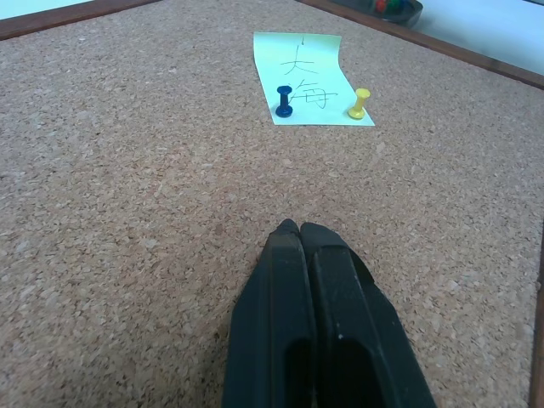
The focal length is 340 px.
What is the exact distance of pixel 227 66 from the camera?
0.183 meters

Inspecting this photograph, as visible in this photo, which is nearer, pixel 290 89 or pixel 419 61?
pixel 290 89

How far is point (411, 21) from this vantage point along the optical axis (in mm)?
287

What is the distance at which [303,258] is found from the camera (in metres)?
0.079

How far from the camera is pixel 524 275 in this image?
0.373 feet

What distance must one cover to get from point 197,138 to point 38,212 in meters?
0.062

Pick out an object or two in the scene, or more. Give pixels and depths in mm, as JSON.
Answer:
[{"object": "dark blue pin", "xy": [284, 99], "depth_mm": 152}, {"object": "green note", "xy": [308, 76], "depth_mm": 187}, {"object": "yellow pin", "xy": [360, 103], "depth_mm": 159}]

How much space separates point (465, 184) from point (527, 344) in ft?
0.224

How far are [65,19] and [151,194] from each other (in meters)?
0.154

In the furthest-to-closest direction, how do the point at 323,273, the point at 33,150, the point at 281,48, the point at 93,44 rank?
1. the point at 281,48
2. the point at 93,44
3. the point at 33,150
4. the point at 323,273

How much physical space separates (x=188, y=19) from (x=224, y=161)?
0.465 feet

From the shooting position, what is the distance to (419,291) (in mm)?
104

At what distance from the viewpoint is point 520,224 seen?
13.0 centimetres

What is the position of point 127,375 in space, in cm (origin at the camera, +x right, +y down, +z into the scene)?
(-3.4, 4.1, 7.9)

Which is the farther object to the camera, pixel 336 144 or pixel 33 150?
pixel 336 144

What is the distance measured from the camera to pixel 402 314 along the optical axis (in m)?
0.098

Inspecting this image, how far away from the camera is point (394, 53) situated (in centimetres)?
22.8

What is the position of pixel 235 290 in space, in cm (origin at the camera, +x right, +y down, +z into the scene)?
(-1.0, 2.5, 9.7)
